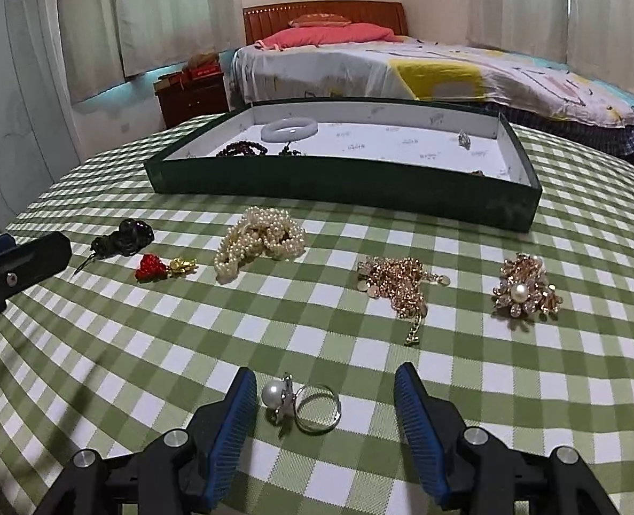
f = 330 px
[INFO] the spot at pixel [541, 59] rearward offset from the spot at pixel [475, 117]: 89.7 cm
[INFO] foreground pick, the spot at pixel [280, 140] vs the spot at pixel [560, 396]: the spot at pixel [560, 396]
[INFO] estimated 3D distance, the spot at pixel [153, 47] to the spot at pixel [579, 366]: 259.5 cm
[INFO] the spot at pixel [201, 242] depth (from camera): 21.5 cm
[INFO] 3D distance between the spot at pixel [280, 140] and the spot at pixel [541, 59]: 181.5 cm
